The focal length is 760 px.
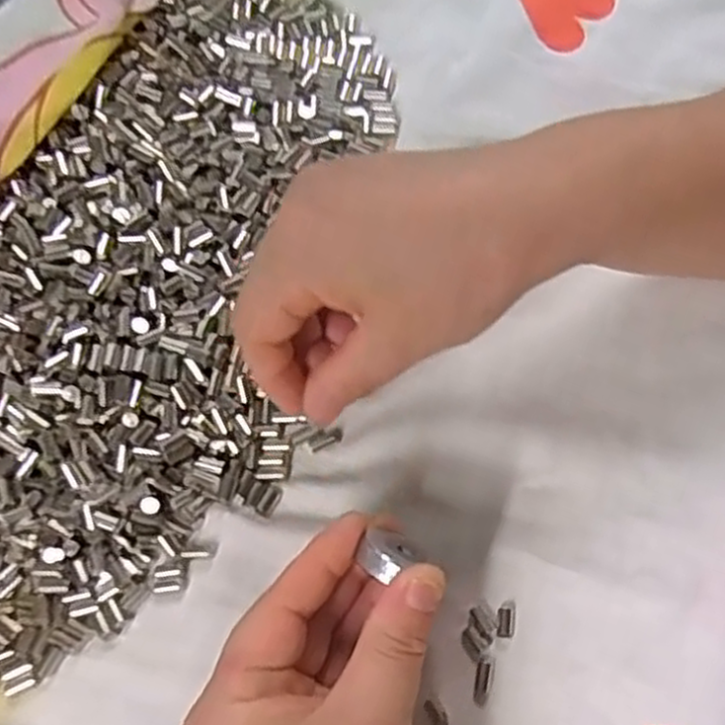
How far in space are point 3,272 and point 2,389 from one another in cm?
4.9

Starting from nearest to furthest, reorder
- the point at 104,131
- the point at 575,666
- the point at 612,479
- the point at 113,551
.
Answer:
the point at 575,666 → the point at 612,479 → the point at 113,551 → the point at 104,131

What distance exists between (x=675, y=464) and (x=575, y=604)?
6.7 cm

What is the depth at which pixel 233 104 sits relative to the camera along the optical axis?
1.242ft

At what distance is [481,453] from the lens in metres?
0.30

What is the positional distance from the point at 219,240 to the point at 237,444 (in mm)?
91

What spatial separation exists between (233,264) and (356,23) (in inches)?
5.47

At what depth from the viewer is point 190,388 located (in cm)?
32.8

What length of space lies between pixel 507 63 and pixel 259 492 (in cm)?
22.8

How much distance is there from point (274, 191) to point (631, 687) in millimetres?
256

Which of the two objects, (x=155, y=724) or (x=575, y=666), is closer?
(x=575, y=666)

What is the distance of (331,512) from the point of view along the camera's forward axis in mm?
303

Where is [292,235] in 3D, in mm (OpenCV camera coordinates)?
(-18, -35, 245)

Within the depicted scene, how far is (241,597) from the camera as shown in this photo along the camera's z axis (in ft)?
0.98

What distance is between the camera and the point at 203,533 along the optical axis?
1.023ft

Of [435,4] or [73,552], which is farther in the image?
[435,4]

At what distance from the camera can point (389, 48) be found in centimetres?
39.1

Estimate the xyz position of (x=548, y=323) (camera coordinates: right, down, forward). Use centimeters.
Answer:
(7.7, -1.5, 31.0)

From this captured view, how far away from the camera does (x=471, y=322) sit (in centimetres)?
24.6

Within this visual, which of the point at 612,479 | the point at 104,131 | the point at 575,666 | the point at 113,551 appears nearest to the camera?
the point at 575,666

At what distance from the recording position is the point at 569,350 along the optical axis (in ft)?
0.99

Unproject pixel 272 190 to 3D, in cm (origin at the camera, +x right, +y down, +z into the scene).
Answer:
(-3.4, -7.1, 36.4)

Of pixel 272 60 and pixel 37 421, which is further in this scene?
pixel 272 60
